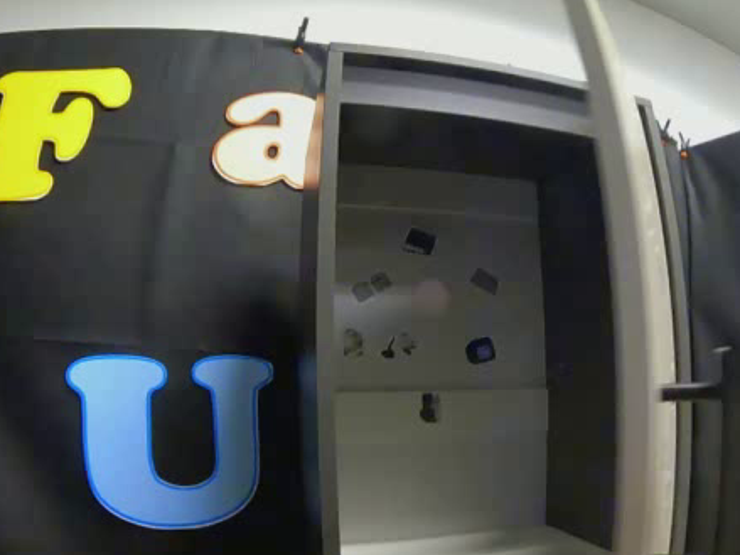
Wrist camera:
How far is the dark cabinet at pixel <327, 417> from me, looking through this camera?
The depth is 17.1 in.
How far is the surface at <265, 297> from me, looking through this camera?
The depth is 34.8 in.
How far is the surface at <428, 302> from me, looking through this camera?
The depth is 31.7 in.
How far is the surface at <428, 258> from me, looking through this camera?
The depth is 32.5 in.
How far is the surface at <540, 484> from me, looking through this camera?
The depth is 30.2 in.
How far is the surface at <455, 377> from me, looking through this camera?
The depth is 30.8 in.
